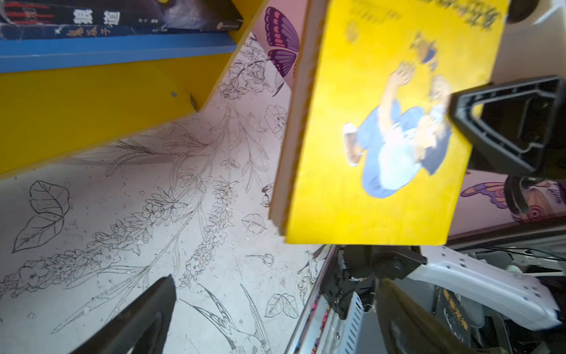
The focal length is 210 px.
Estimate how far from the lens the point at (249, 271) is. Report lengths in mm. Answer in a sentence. In camera coordinates, the point at (249, 271) has a depth of 321 mm.
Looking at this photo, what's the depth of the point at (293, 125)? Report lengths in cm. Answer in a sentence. Relative to the camera, the point at (293, 125) sits at a depth of 12.5 cm.
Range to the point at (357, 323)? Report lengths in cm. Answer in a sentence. The point at (357, 323) sits 41.8 cm from the camera.
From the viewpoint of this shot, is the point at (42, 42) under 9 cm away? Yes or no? no
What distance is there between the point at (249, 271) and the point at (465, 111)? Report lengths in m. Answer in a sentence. The real-world distance between the point at (249, 271) and the point at (465, 111) is approximately 0.303 m.
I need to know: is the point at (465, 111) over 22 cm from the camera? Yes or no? no
